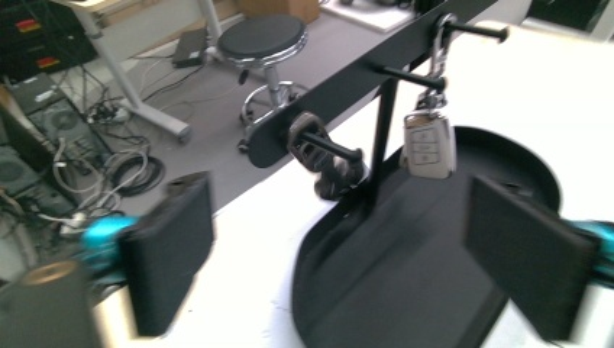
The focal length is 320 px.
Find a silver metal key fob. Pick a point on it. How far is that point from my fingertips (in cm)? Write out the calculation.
Where the fingertips would meet: at (334, 195), depth ~ 11.4 cm
Silver metal key fob: at (429, 148), depth ~ 25.4 cm
Forward = object depth - fingertip depth = 25.4 - 11.4 = 14.0 cm
Right of the fingertips ~ 8.9 cm
Down from the fingertips ~ -2.8 cm
Straight-line distance = sqrt(forward**2 + right**2 + down**2) = sqrt(14.0**2 + 8.9**2 + (-2.8)**2) = 16.8 cm
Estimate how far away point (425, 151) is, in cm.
25.8
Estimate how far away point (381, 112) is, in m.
0.242
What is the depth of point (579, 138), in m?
0.369
